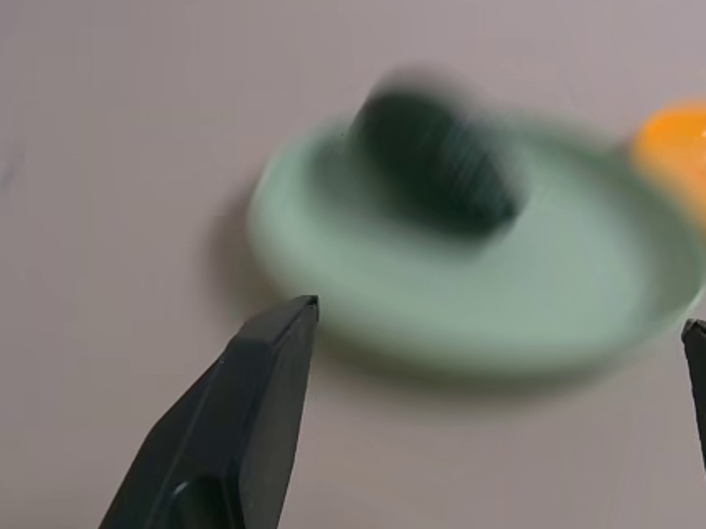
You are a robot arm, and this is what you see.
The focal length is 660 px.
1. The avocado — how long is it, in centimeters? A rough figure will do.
8 centimeters
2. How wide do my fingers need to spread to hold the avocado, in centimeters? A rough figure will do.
5 centimeters
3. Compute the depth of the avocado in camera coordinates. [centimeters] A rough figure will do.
27 centimeters
